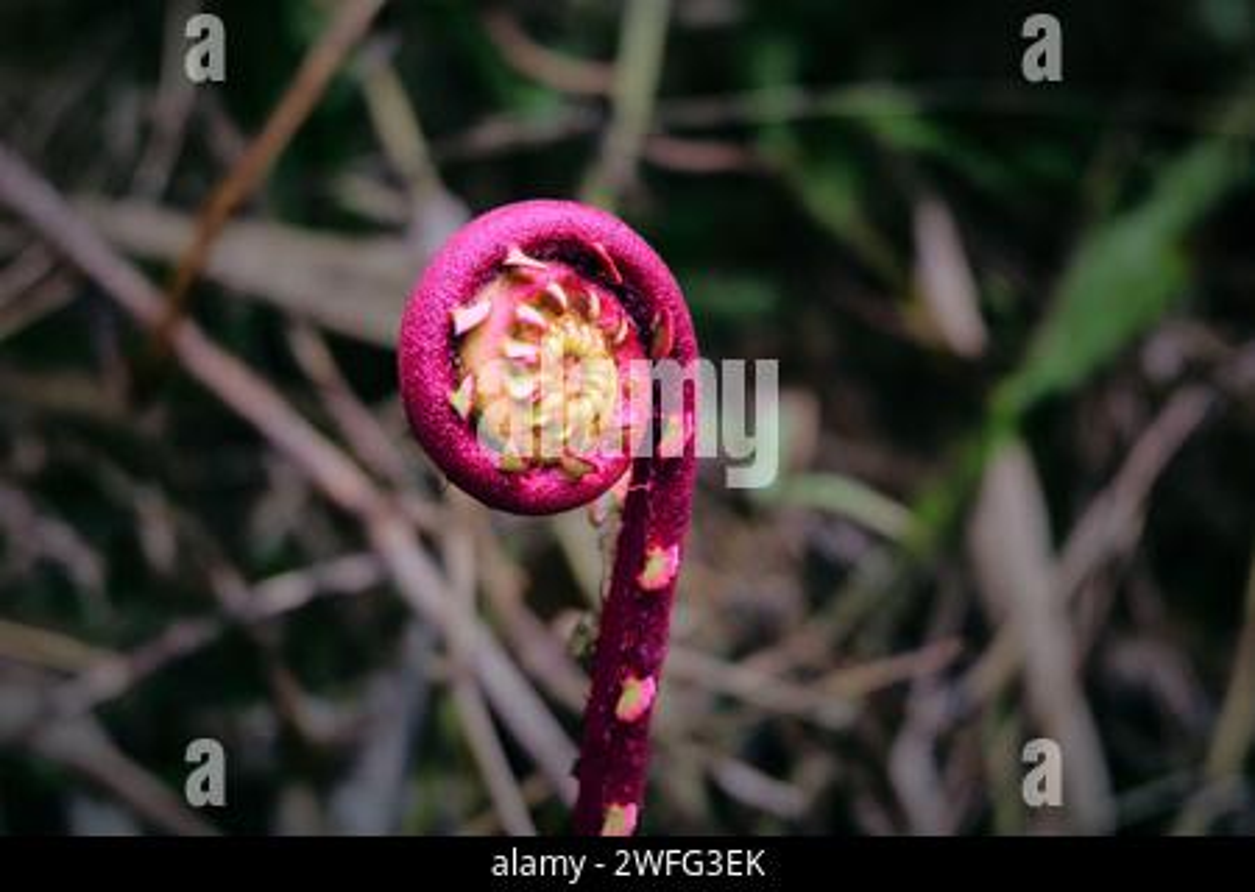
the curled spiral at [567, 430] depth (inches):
6.9
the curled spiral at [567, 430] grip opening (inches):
0.9
